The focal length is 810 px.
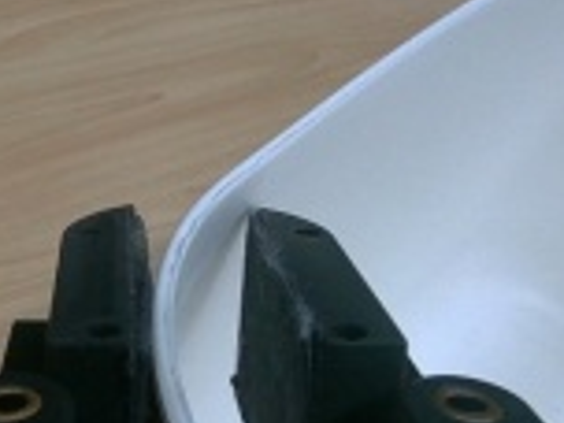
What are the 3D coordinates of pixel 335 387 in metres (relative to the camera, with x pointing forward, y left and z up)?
(0.077, -0.005, -0.017)

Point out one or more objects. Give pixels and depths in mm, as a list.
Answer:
- bin (532, 142): 260 mm

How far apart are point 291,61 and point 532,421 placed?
14.00 inches

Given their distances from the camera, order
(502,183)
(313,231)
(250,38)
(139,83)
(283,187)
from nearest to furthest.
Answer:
1. (313,231)
2. (283,187)
3. (502,183)
4. (139,83)
5. (250,38)

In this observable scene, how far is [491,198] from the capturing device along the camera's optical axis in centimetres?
26.7

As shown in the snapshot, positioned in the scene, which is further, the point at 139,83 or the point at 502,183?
the point at 139,83

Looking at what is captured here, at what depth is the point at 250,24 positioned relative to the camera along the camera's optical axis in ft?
1.41

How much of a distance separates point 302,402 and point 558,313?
23.8cm

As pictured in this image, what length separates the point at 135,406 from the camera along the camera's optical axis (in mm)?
79

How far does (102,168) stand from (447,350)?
0.14 meters

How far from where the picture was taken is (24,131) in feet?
1.04

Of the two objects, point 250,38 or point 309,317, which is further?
point 250,38

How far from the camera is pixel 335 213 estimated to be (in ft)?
0.60

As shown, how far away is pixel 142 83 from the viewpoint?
1.199 ft

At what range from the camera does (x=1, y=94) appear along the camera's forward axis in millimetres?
330

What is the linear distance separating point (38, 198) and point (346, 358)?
9.37 inches

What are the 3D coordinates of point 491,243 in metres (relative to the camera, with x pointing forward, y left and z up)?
(0.284, -0.067, -0.011)

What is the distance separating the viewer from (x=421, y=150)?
206 mm
